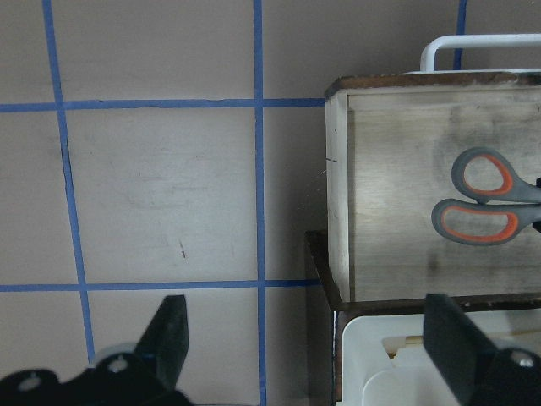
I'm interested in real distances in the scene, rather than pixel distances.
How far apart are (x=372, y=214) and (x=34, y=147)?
0.40m

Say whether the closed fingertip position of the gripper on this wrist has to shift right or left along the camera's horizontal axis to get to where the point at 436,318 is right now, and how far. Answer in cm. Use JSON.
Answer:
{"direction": "right", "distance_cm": 4.1}

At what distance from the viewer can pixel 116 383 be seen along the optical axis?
92 millimetres

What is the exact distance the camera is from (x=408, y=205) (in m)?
0.38

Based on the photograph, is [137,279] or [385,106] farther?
[137,279]

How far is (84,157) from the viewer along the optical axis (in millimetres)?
477

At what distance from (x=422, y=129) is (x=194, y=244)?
30.1 cm

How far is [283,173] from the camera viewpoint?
487mm

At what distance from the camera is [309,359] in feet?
1.68

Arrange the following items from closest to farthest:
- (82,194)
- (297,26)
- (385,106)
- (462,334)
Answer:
(462,334) → (385,106) → (297,26) → (82,194)

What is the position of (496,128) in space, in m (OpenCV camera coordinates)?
(0.205, -0.068, 0.369)

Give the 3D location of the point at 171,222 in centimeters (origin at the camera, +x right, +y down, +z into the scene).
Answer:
(-13.4, 2.6, 49.7)

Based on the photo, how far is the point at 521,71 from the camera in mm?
313

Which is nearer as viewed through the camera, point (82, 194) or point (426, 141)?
point (426, 141)

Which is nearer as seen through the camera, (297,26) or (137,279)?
(297,26)

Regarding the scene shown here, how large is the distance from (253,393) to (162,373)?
492 mm

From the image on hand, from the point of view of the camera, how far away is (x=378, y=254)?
15.02 inches

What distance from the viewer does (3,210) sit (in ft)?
1.60

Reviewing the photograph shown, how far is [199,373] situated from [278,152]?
32.2 cm

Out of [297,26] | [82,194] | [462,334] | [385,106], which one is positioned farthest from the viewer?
[82,194]

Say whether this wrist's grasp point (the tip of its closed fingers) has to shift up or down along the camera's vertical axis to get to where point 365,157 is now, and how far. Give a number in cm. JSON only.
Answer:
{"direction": "up", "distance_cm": 8.0}

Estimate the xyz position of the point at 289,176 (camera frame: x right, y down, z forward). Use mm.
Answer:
(15, -31, 489)

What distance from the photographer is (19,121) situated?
46.5 cm

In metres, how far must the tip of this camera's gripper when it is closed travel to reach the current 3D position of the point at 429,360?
0.15

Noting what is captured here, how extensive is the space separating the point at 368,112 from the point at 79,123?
334 mm

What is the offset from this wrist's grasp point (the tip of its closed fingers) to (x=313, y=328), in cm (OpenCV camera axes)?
(3.0, 10.9, 30.1)

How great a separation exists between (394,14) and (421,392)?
1.284 ft
